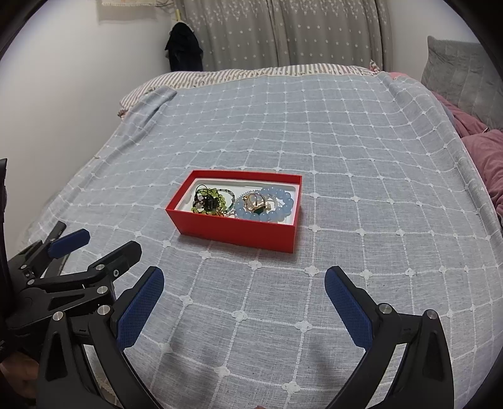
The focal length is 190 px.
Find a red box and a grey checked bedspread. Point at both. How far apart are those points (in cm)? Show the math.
Red box: at (250, 233), depth ~ 24.0 cm
Grey checked bedspread: at (243, 327), depth ~ 18.7 cm
Offset in the image plane ~ 10.1 cm
Depth offset = 24.0 - 18.7 = 5.3 cm
Straight-line distance = sqrt(offset in the image plane**2 + depth offset**2) = sqrt(10.1**2 + 5.3**2) = 11.4 cm
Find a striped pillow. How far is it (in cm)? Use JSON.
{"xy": [177, 80], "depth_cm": 84.2}
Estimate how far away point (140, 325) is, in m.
0.070
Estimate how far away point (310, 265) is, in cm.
22.6
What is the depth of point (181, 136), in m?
0.632
